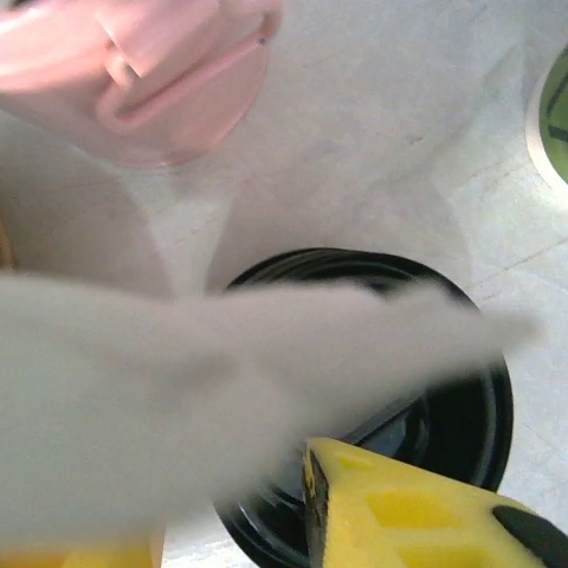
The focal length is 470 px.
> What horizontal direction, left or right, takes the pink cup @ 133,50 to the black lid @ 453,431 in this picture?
right
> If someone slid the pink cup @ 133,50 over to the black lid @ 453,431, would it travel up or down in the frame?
down
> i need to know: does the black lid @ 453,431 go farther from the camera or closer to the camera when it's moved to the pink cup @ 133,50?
closer
